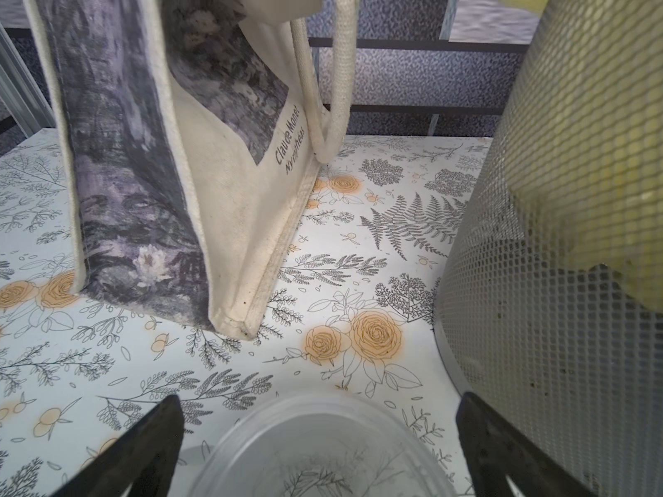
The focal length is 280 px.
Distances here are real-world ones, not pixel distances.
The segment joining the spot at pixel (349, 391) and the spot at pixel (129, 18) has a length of 8.4 in.
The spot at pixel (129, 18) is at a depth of 4.0 in.
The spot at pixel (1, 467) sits 5.8 in from the camera.
